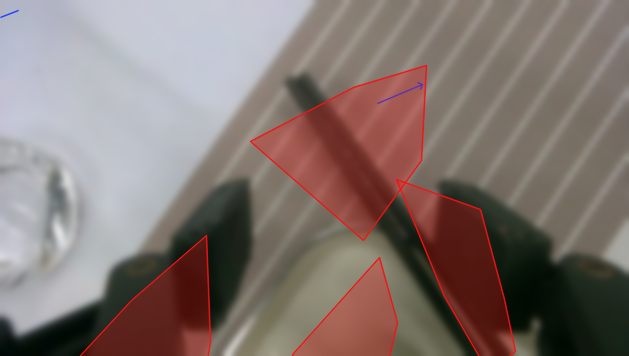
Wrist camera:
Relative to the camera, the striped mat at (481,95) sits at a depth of 131 mm.
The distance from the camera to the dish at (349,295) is 127 mm.
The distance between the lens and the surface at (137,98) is 147 mm.
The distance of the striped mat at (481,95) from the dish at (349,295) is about 97 mm.
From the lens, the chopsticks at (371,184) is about 131 mm away.
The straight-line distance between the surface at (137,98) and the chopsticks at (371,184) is 112 mm.
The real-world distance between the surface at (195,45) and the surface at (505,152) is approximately 141 mm.
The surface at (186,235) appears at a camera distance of 68 mm.
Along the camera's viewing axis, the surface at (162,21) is 149 mm out.
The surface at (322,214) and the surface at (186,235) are 72 mm apart.
